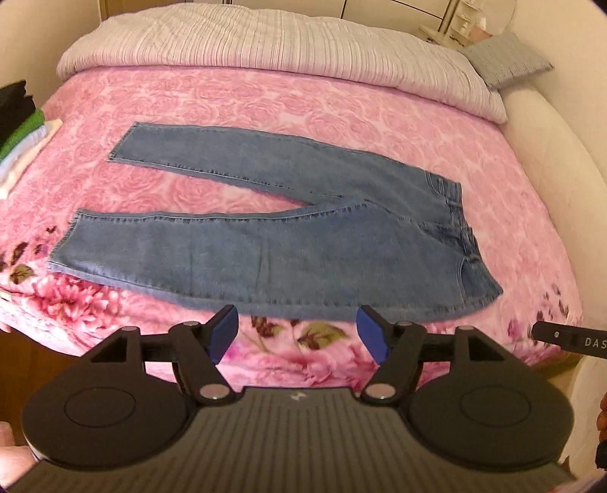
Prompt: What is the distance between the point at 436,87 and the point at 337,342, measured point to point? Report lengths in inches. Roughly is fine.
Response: 40 inches

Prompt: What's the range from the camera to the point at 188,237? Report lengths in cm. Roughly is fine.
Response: 49 centimetres

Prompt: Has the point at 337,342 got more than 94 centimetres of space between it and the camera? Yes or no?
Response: no

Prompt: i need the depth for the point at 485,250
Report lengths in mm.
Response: 596 millimetres

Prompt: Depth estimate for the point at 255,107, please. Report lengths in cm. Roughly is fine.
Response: 74 centimetres

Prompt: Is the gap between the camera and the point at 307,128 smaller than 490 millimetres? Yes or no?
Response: no

